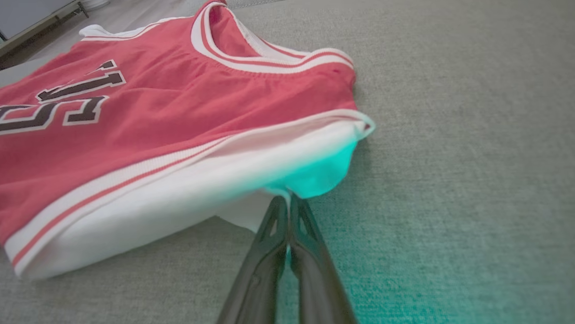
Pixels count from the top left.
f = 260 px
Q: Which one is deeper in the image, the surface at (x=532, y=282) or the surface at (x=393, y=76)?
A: the surface at (x=393, y=76)
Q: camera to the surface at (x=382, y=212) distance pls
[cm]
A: 10.0 centimeters
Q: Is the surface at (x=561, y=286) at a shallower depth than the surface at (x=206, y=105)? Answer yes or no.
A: yes
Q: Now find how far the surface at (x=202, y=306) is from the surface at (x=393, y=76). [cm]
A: 15.4 centimeters
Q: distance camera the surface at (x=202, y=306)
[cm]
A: 8.9 centimeters
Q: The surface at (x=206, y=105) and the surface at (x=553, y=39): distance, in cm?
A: 22.6 centimeters
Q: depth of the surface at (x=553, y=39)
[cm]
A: 16.5 centimeters
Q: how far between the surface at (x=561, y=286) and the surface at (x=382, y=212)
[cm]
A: 6.1 centimeters
